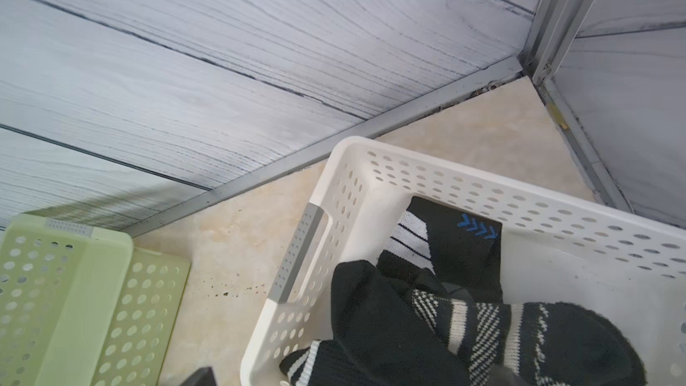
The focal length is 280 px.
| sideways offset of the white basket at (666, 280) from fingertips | 21.4 cm to the right. |
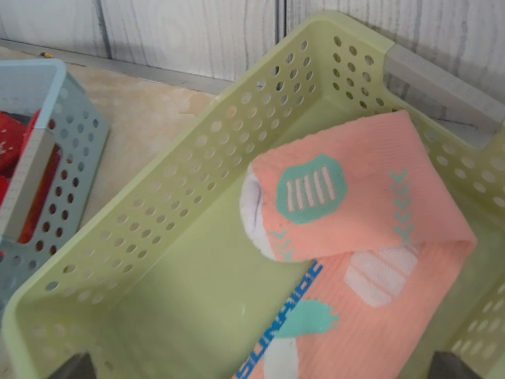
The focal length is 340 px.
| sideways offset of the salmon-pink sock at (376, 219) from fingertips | 7.2 cm to the right. |
